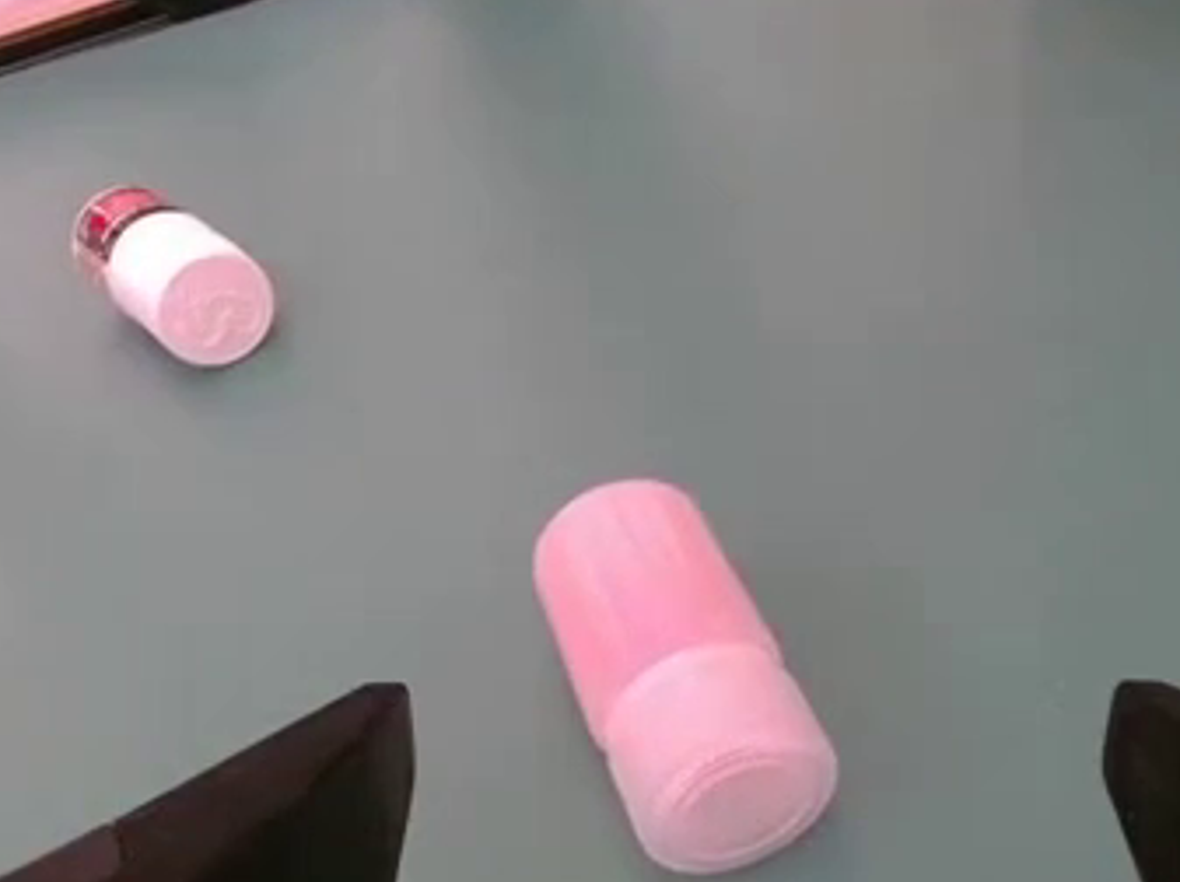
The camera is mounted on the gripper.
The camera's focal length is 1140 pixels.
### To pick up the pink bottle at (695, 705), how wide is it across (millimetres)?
I'd estimate 31mm.

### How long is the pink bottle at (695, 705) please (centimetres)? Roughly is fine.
Roughly 7cm.

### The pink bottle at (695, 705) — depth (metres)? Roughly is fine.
About 0.17m.

